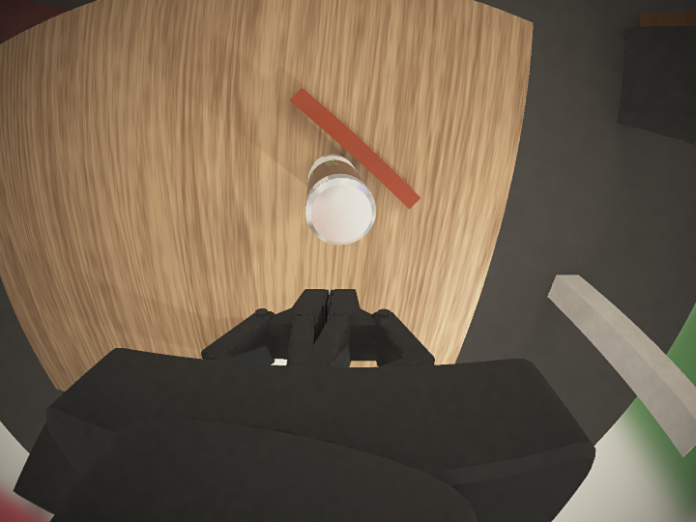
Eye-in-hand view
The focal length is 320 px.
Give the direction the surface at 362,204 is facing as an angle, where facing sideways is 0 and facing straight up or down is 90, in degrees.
90 degrees

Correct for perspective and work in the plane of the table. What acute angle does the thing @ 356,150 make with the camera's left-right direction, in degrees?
43 degrees

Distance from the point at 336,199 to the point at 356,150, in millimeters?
125 millimeters

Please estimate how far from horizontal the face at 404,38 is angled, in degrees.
0 degrees

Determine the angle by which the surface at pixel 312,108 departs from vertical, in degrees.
90 degrees

